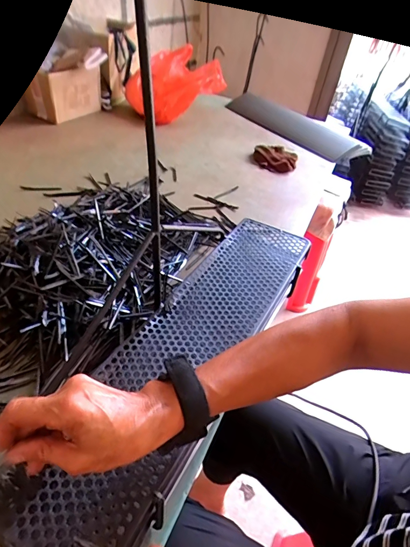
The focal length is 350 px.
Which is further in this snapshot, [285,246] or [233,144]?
[233,144]

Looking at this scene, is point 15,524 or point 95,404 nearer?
point 95,404

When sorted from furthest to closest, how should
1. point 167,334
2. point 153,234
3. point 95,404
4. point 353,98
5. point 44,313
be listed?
point 353,98
point 167,334
point 44,313
point 153,234
point 95,404

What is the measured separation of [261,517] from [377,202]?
172.4 centimetres

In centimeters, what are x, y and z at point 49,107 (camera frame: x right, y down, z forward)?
(-48.4, -51.4, 108.1)

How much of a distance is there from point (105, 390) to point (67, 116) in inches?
42.96

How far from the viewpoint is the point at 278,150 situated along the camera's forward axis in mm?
1042

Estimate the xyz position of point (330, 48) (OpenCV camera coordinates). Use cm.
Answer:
(49.2, -87.9, 136.2)

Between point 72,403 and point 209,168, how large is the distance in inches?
34.49

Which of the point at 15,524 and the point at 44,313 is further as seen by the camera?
the point at 44,313

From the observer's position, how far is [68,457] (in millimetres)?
260

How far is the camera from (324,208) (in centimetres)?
114.1

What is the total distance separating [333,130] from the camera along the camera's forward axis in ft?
4.036

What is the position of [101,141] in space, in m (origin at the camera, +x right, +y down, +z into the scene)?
(-0.312, -0.400, 1.053)

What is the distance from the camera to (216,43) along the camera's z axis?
1.670m

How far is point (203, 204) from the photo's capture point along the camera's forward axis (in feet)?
2.844

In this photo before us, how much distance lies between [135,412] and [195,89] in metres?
1.074

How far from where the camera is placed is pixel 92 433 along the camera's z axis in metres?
0.251

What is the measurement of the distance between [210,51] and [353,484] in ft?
5.883

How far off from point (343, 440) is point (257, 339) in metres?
0.298

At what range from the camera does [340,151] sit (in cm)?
132.4

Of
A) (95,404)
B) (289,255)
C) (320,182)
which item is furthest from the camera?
(320,182)

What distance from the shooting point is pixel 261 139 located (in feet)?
3.774
